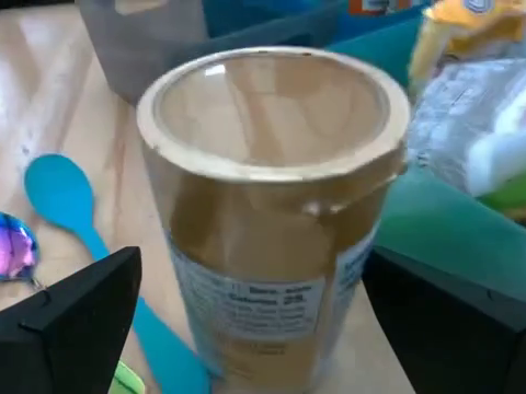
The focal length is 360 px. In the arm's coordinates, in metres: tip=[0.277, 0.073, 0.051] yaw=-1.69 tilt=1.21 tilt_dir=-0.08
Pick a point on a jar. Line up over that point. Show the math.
Jar: at (272, 208)
Where the gripper would land: (255, 347)
Gap right in the image ≈ 0.004 m
Gap up in the image ≈ -0.025 m (measured parallel to the ground, though from here the point appears above the landing spot)
Image right, in the arm's axes = (cos(yaw), sin(yaw)) = (cos(-1.69), sin(-1.69)) = (-0.119, -0.993)
Image up, in the arm's axes = (-sin(yaw), cos(yaw)) = (0.993, -0.119)
Move = gap right * image right + gap up * image up = 0.004 * (-0.119, -0.993) + (-0.025) * (0.993, -0.119) = (-0.025, -0.001) m
Target = tip + move = (0.277, 0.073) + (-0.025, -0.001) = (0.252, 0.072) m
Distance to move = sqrt((-0.025)^2 + (-0.001)^2) = 0.025 m
Already lined up (within 0.02 m)? 0.025 >= 0.02, so no
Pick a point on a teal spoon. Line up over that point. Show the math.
Teal spoon: at (84, 223)
Where the gripper would land: (255, 347)
Gap right in the image ≈ -0.090 m
Gap up in the image ≈ 0.069 m
Image right, in the arm's axes = (cos(yaw), sin(yaw)) = (cos(-1.69), sin(-1.69)) = (-0.119, -0.993)
Image up, in the arm's axes = (-sin(yaw), cos(yaw)) = (0.993, -0.119)
Move = gap right * image right + gap up * image up = -0.090 * (-0.119, -0.993) + 0.069 * (0.993, -0.119) = (0.079, 0.081) m
Target = tip + move = (0.277, 0.073) + (0.079, 0.081) = (0.356, 0.154) m
Distance to move = sqrt(0.079^2 + 0.081^2) = 0.113 m
Already lined up (within 0.02 m)? 0.113 >= 0.02, so no
